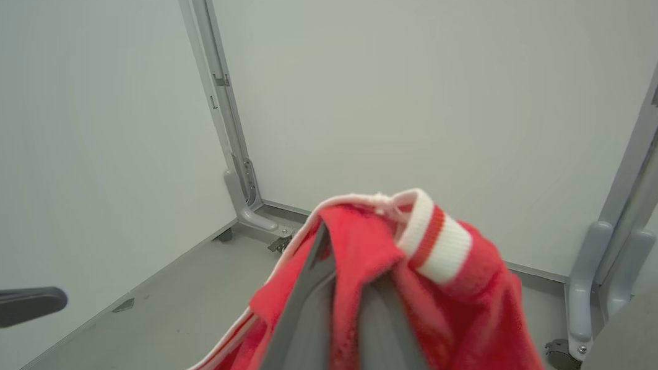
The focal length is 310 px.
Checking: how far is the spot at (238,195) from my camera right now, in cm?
97.5cm

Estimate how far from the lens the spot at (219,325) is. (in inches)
29.2in

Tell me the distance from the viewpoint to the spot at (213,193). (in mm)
914mm

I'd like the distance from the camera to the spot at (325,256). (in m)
0.098m

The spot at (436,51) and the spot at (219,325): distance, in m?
0.797m

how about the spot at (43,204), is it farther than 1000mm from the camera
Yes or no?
No

